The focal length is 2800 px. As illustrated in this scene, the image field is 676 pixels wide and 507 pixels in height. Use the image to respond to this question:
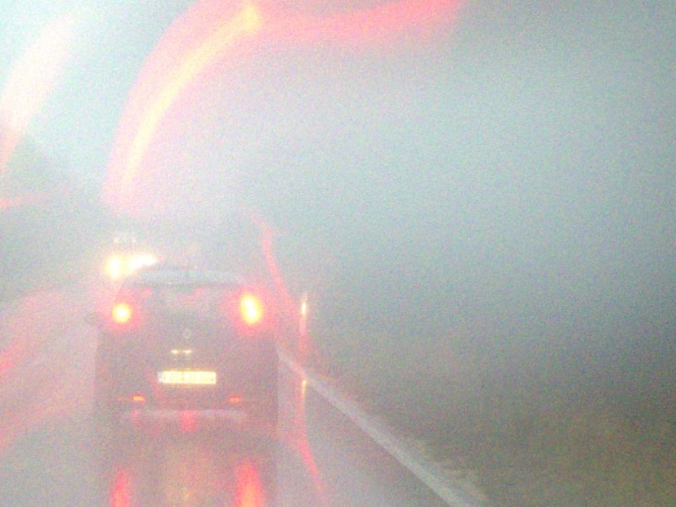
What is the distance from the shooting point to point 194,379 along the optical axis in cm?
2423

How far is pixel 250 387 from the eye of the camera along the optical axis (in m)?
24.2

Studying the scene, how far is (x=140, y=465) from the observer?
24.3m

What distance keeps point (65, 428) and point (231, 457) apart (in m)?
1.46

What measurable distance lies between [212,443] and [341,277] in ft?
95.8

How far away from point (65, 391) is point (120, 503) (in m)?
1.07

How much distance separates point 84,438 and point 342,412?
7.38 ft

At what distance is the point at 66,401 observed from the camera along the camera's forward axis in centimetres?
2399

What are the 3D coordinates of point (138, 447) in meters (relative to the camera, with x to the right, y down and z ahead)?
(-1.73, 1.67, 24.21)

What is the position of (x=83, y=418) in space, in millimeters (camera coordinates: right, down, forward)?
(-2196, 1413, 24118)

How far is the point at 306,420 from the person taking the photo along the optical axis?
24.3 meters

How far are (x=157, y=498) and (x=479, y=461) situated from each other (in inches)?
147

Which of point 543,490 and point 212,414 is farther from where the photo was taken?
point 212,414

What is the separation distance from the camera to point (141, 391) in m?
24.2

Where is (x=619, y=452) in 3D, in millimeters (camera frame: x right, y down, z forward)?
(2079, 1465, 20863)

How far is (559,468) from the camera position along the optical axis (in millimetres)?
19378

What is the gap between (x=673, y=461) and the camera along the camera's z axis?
18486 mm

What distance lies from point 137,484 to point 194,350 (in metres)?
1.25

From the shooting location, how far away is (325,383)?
959 inches

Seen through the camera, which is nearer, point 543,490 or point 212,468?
point 543,490

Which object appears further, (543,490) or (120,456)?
(120,456)
